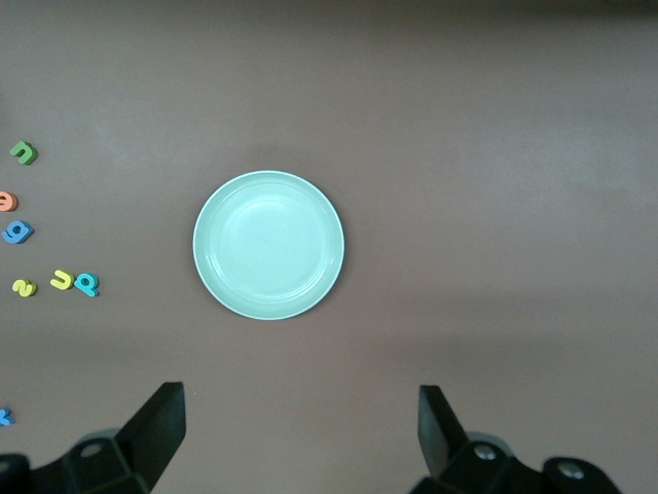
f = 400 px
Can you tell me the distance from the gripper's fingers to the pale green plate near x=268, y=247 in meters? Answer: I estimate 0.394 m.
